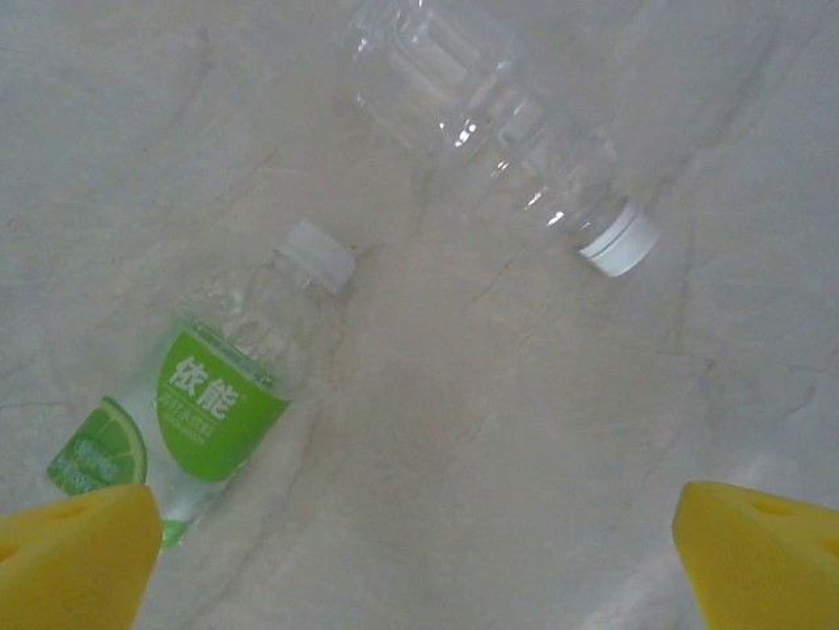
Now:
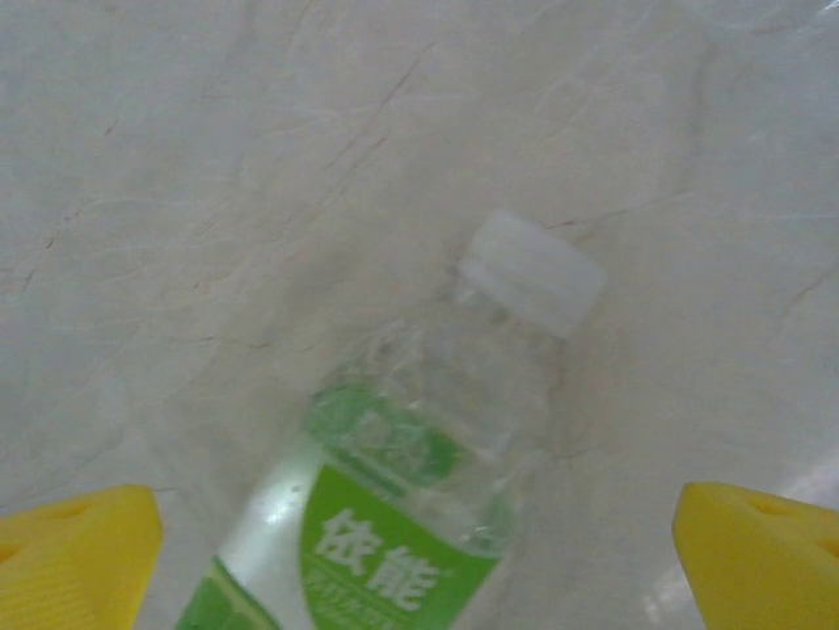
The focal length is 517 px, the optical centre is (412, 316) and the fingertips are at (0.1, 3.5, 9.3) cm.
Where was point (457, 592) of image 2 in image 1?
[247, 409]
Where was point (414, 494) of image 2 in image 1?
[231, 351]
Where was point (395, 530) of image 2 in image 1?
[217, 369]
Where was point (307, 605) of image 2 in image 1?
[157, 414]
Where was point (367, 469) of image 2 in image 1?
[207, 336]
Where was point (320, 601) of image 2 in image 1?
[166, 412]
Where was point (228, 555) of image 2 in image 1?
[113, 392]
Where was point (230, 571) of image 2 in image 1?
[112, 398]
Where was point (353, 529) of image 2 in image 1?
[192, 368]
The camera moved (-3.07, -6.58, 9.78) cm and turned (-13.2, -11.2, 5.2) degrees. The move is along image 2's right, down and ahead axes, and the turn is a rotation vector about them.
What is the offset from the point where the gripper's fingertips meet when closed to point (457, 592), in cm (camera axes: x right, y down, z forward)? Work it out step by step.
In image 1: (247, 409)
Lens distortion: small
Without the rotation = (247, 409) rotated by (13.2, 11.2, -5.2) degrees = (358, 297)
Shift in y = 297 - 592 = -295 px
Pixels from centre = 297 - 316 = -19 px
Depth = (focal length · move down - pixels from centre · move ahead) / shift = (517 · (-6.58) - (-19) · 9.78) / (-295) = (-3401.86 - (-185.82)) / (-295) = -3216.04 / (-295) = 10.9 cm
Right of the camera = (x - centre x) · depth / focal length = (457 - 412) · 10.9 / 517 = 0.9 cm
Down from the camera = (y - centre y) · depth / focal length = (592 - 316) · 10.9 / 517 = 5.8 cm
Offset = (right, down, depth) - fingertips = (0.9, 5.8, 10.9) - (0.1, 3.5, 9.3) = (0.8, 2.3, 1.6) cm
Between the fingers? no
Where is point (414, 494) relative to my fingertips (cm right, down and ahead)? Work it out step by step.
In image 1: (231, 351)
Lens distortion: small
Without the rotation = (231, 351) rotated by (13.2, 11.2, -5.2) degrees = (336, 243)
Shift in y = 243 - 494 = -251 px
Pixels from centre = 243 - 316 = -73 px
Depth = (focal length · move down - pixels from centre · move ahead) / shift = (517 · (-6.58) - (-73) · 9.78) / (-251) = (-3401.86 - (-713.94)) / (-251) = -2687.92 / (-251) = 10.7 cm
Right of the camera = (x - centre x) · depth / focal length = (414 - 412) · 10.7 / 517 = 0.0 cm
Down from the camera = (y - centre y) · depth / focal length = (494 - 316) · 10.7 / 517 = 3.7 cm
Offset = (right, down, depth) - fingertips = (0.0, 3.7, 10.7) - (0.1, 3.5, 9.3) = (-0.1, 0.2, 1.4) cm
Between the fingers? maybe
